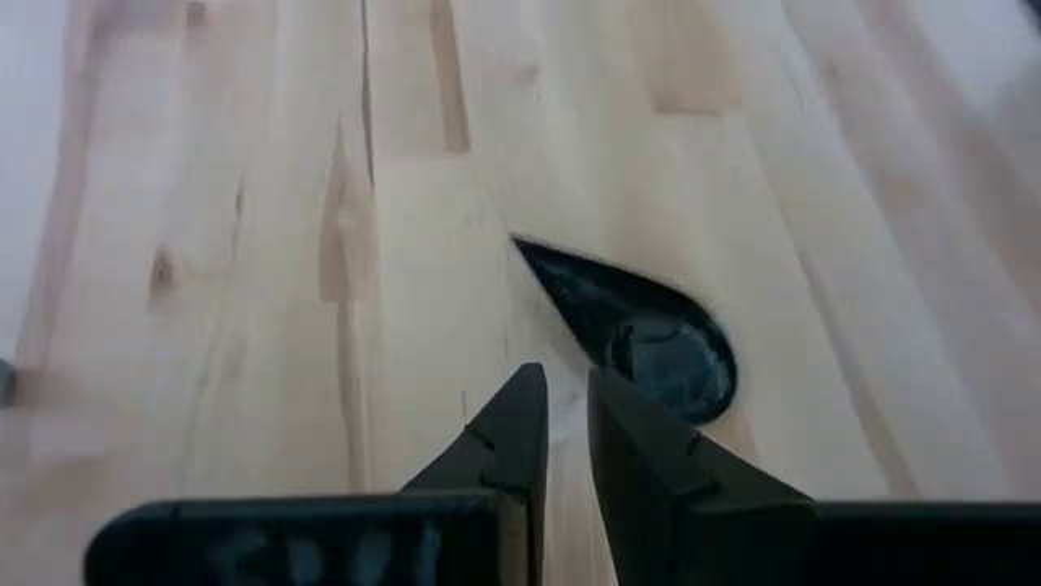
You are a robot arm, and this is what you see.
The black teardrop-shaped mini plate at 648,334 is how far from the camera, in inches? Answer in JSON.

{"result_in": 7.9}

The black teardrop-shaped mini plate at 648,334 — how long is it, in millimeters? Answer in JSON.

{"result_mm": 96}

